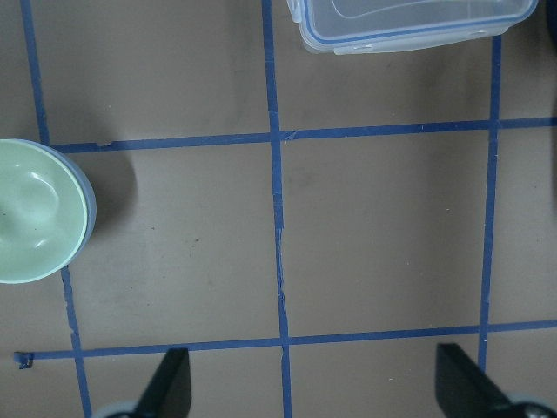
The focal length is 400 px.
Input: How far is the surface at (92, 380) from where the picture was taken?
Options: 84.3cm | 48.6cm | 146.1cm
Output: 48.6cm
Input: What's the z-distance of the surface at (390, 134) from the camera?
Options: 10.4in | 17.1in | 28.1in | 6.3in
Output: 17.1in
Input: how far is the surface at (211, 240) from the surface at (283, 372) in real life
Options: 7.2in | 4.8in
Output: 7.2in
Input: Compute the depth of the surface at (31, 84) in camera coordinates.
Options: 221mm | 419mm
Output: 419mm
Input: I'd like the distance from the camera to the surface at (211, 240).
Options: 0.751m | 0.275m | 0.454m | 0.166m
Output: 0.454m
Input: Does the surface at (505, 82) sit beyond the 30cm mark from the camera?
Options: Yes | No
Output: Yes
